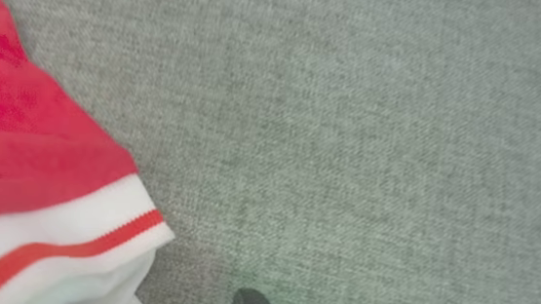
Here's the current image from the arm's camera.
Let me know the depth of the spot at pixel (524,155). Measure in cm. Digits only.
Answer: 15.8
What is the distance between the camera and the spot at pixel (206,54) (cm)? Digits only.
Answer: 13.4
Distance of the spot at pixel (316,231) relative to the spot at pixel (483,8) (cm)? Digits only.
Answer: 8.9
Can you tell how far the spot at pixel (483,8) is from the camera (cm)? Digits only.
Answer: 17.0
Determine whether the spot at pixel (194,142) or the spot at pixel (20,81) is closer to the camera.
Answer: spot at pixel (20,81)
